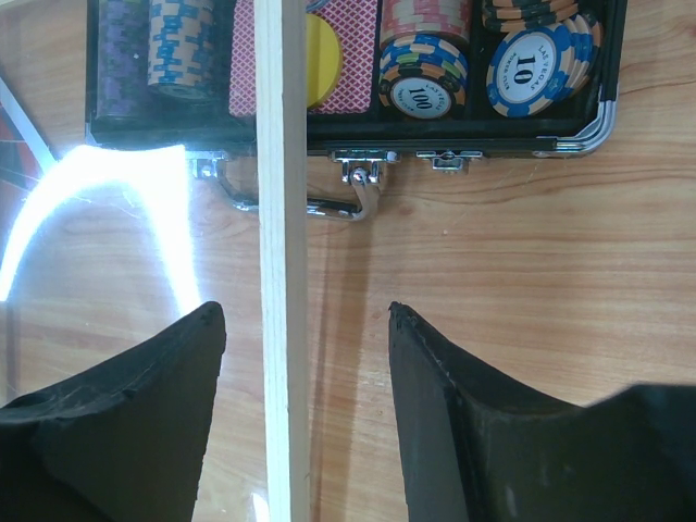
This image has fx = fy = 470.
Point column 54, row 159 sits 36cm from the camera.
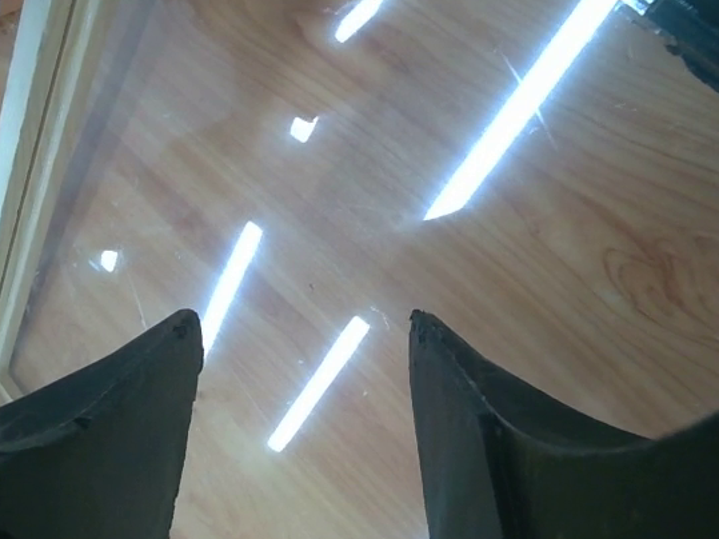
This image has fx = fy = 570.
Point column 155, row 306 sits 25cm from the camera.
